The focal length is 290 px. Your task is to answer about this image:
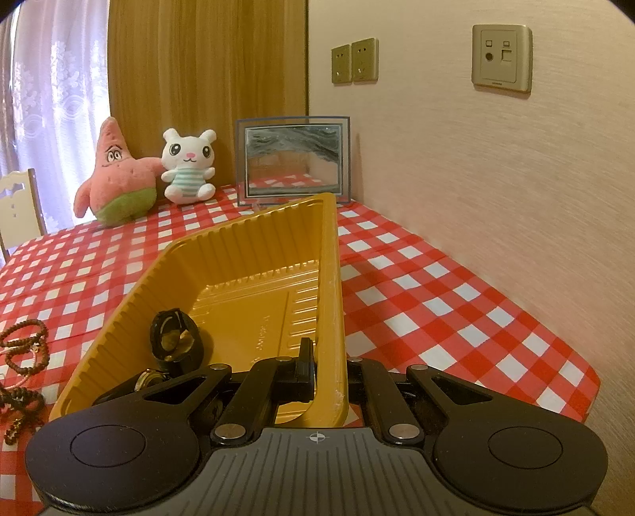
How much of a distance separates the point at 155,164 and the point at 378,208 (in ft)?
1.624

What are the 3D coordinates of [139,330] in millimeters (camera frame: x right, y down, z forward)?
(-147, 47, 213)

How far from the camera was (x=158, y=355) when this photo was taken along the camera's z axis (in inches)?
7.94

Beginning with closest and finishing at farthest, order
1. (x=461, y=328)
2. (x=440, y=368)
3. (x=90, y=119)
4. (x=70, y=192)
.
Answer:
(x=440, y=368) < (x=461, y=328) < (x=90, y=119) < (x=70, y=192)

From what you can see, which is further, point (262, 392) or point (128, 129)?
point (128, 129)

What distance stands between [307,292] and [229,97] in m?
0.603

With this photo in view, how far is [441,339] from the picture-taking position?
0.272 m

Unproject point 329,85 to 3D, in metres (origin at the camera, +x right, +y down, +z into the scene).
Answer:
(0.029, -0.434, 0.585)

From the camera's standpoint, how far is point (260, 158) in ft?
1.744

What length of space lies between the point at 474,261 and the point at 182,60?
0.731m

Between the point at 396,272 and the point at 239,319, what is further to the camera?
the point at 396,272

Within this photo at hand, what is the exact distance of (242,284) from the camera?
31.0cm

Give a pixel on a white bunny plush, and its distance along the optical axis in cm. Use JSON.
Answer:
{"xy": [189, 167], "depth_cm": 57.4}

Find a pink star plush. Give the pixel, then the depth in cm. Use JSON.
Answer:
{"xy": [115, 179], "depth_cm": 48.7}

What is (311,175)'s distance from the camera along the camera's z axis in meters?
0.548

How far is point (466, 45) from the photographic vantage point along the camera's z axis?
0.256 m

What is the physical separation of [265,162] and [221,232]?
0.956 feet

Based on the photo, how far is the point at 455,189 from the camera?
0.366 m

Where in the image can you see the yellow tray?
(331, 278)

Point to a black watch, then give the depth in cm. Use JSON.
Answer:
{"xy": [175, 337], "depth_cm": 22.3}

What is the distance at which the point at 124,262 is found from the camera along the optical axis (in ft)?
1.355
